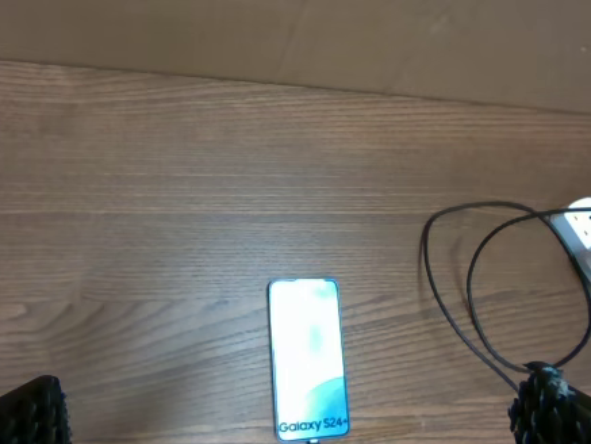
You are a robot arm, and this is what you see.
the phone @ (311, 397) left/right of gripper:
Right.
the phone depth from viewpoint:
43.8 cm.
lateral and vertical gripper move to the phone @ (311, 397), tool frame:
Right: 3.3 cm and down: 25.7 cm.
